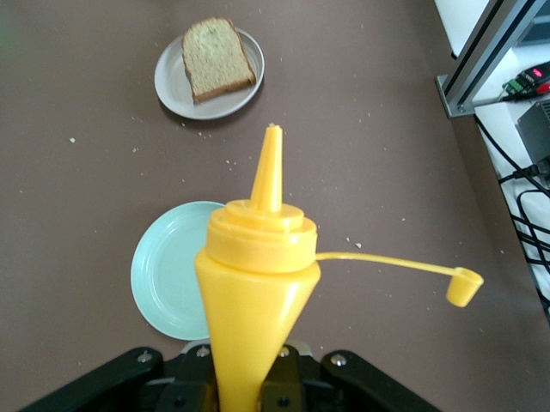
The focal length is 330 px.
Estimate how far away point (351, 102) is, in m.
0.56
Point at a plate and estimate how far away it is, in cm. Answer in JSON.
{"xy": [165, 285], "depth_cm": 49.3}
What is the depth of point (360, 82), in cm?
57.3
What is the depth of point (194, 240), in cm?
50.8
